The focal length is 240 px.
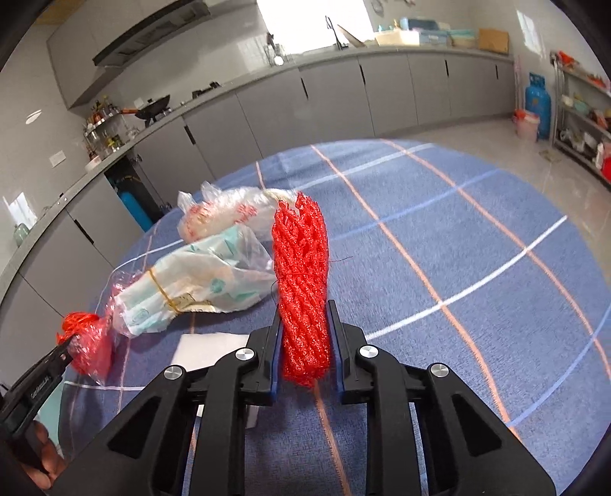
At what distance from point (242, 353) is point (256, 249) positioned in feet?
0.361

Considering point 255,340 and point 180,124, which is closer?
point 255,340

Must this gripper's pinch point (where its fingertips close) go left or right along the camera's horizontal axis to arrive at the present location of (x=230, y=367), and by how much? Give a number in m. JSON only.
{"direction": "left", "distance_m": 0.024}

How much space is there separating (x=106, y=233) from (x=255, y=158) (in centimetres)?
110.6

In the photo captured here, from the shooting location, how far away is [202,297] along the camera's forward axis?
0.164 m

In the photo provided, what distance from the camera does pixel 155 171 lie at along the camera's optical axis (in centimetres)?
141.0

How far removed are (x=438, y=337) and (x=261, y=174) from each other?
298mm

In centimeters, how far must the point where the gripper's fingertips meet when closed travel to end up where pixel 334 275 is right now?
5.3

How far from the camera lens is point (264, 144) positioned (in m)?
1.514

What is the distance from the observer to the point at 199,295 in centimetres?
16.5

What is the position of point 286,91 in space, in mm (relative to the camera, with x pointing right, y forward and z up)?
(-103, 1288, 1039)

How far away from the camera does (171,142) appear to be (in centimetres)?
131.8

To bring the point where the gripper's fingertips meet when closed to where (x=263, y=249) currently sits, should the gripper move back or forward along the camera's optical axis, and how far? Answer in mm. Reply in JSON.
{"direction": "forward", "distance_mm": 55}

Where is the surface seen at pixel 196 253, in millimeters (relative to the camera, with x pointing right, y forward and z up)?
(-76, 160, -2)

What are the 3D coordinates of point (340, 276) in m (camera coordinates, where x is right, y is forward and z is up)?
(0.028, 0.171, -0.019)

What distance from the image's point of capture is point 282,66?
1.158m

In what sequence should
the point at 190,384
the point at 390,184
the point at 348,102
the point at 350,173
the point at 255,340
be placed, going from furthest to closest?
the point at 348,102, the point at 350,173, the point at 390,184, the point at 255,340, the point at 190,384

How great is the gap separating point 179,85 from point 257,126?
0.962 m

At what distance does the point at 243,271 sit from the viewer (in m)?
0.154

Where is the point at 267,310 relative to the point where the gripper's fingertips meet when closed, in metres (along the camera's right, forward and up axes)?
(-0.027, 0.040, -0.008)

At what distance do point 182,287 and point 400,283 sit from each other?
16.0 cm

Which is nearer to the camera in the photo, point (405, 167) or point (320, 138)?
point (405, 167)

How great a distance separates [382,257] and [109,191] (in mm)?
1425

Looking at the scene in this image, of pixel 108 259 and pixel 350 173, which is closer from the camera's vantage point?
pixel 350 173

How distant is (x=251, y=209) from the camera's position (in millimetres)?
186

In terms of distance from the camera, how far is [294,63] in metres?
1.157

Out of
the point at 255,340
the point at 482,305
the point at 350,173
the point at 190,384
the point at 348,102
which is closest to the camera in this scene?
the point at 190,384
